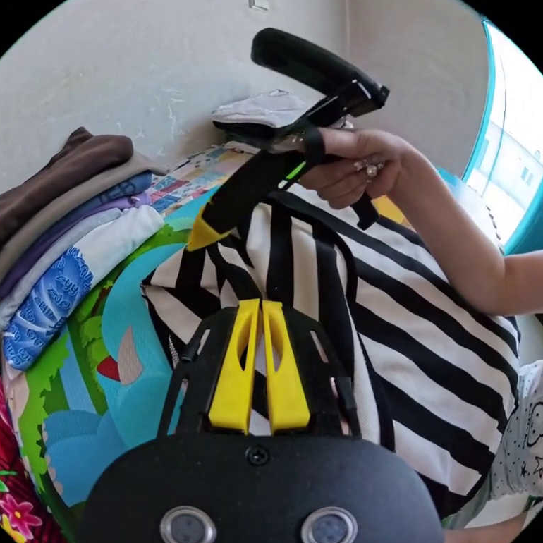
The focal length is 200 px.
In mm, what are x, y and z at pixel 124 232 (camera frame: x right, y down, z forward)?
(-254, -76, 288)

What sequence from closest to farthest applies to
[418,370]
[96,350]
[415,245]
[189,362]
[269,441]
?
[269,441], [189,362], [418,370], [96,350], [415,245]

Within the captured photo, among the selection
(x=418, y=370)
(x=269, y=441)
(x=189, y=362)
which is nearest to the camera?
(x=269, y=441)

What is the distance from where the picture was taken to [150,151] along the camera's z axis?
552 millimetres

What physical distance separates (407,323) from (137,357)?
0.348m

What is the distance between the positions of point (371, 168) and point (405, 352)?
196 millimetres

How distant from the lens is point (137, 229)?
0.306 meters

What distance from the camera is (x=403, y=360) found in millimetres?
179

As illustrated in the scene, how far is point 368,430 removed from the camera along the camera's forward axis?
0.135 m

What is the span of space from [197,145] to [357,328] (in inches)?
32.85

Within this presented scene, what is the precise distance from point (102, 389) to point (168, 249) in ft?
0.823

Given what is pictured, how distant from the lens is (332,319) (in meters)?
0.213

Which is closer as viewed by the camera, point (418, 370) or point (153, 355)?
point (418, 370)

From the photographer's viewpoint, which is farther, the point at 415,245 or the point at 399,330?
the point at 415,245

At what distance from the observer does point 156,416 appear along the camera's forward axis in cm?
15.3

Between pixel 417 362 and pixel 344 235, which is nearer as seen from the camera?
pixel 417 362

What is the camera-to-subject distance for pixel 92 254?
0.246 meters

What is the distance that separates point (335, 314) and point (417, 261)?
19.0 centimetres

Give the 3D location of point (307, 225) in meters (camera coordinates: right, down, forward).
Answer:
(0.059, -0.078, 0.328)

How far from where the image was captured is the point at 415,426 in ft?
0.422

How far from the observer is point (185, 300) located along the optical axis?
9.84 inches

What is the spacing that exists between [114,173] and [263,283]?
0.331 m

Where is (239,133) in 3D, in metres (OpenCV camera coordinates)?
(-0.105, -0.482, 0.601)
